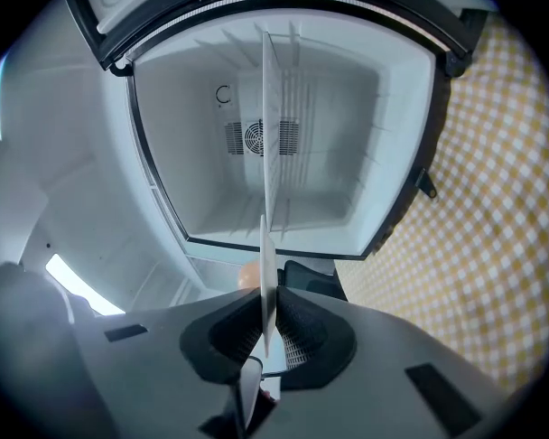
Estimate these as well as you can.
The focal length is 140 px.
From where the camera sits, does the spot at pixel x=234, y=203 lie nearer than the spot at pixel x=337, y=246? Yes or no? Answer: no
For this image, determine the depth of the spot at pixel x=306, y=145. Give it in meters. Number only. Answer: 0.33
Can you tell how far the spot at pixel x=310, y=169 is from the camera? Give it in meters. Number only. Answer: 0.37
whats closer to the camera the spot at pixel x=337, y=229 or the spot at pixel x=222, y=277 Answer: spot at pixel x=337, y=229
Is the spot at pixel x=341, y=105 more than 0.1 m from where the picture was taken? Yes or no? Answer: yes
